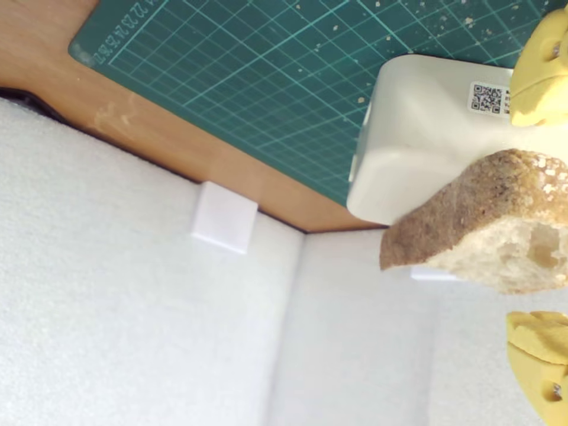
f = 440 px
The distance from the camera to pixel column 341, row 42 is 243 mm.
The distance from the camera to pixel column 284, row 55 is 264 mm.
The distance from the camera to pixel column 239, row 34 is 255 mm.
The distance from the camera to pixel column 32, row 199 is 418 mm.
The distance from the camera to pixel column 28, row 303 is 402 mm.
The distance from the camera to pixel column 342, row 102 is 296 mm.
